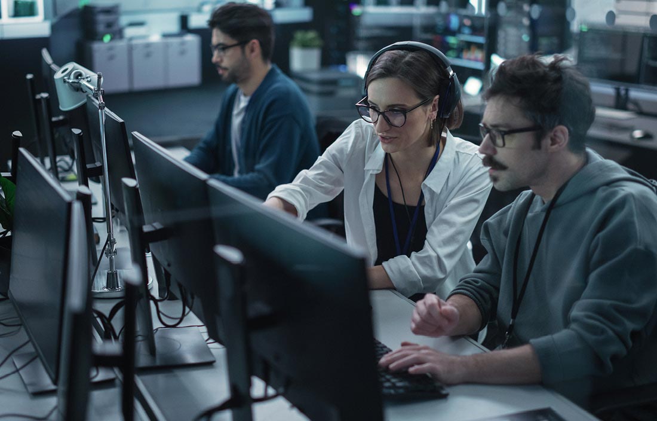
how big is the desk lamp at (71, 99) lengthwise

0.5m.

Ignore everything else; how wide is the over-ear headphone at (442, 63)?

0.2m.

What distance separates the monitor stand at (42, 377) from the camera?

1.9m.

